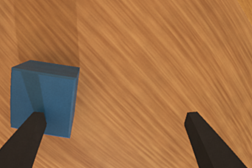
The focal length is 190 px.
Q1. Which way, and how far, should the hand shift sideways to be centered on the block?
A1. Left by 2.0in

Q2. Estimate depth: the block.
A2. Roughly 5.1in

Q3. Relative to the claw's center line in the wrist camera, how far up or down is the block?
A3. Up by 0.6in

